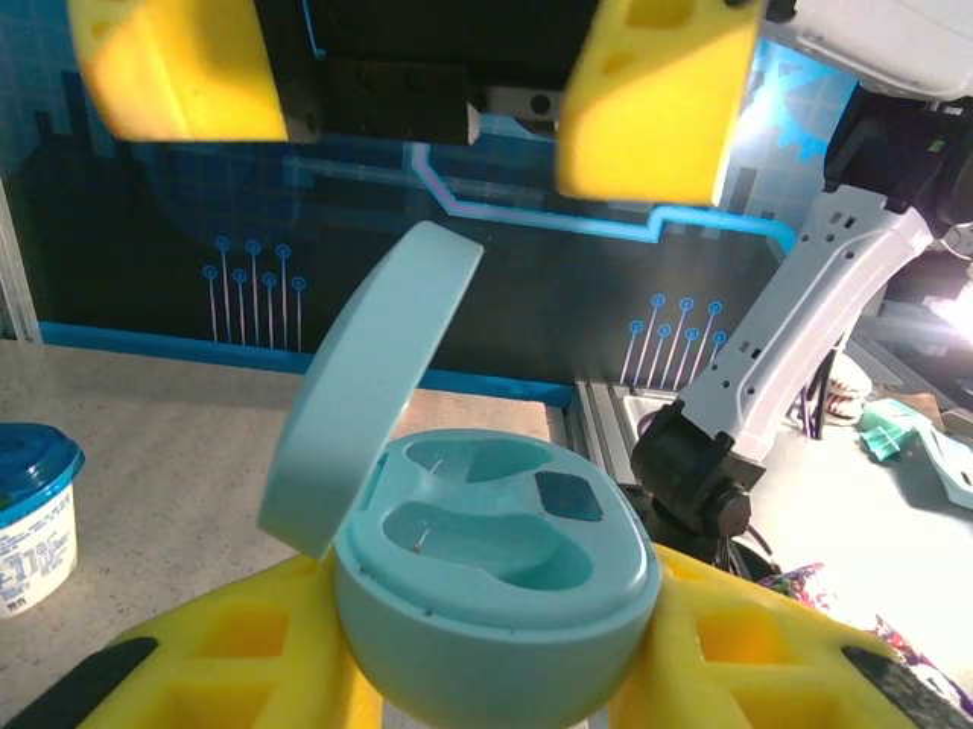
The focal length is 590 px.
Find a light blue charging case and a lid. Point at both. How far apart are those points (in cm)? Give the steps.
Light blue charging case: at (528, 603), depth: about 6.0 cm
Lid: at (373, 357), depth: about 6.5 cm
Difference across the image: about 3.0 cm
Depth difference = 6.5 - 6.0 = 0.5 cm
Total distance = sqrt(difference across the image^2 + depth difference^2) = sqrt(3.0^2 + 0.5^2) = 3.0 cm
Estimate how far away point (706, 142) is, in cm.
9.9
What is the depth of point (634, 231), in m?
0.693
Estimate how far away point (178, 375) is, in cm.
67.7
